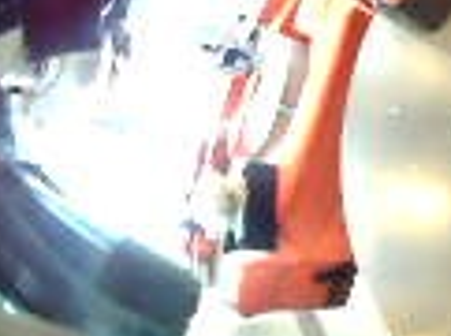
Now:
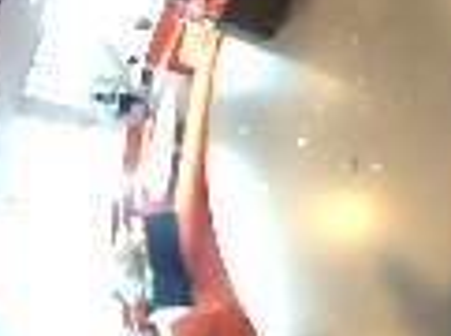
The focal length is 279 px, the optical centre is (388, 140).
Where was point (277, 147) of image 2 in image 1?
[431, 133]
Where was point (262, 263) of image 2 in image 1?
[394, 231]
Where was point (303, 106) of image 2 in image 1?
out of view
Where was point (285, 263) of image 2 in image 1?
[421, 235]
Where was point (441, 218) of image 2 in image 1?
out of view
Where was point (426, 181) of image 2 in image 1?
out of view
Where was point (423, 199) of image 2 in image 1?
out of view
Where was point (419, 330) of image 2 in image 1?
out of view
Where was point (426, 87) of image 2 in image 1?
out of view
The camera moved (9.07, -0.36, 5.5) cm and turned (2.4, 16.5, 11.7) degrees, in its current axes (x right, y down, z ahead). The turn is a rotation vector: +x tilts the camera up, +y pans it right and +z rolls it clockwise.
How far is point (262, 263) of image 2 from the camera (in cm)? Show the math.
Match in image 1: (394, 231)
Lens distortion: too large to triangulate
Depth by eye ≈ 33.3 cm
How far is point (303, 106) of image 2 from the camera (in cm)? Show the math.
Match in image 1: out of view, so can't triangulate
Depth by eye ≈ 32.2 cm
